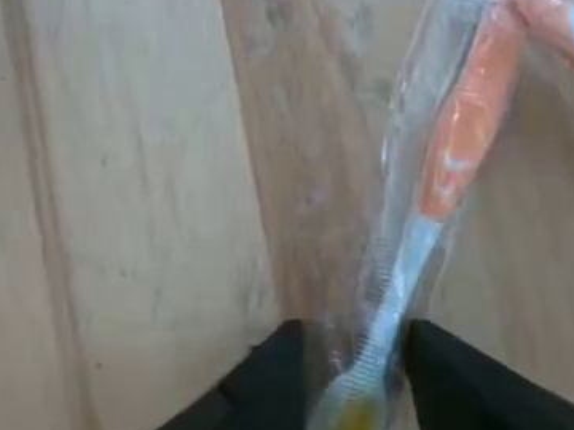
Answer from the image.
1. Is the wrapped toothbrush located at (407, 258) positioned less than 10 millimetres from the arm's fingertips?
no
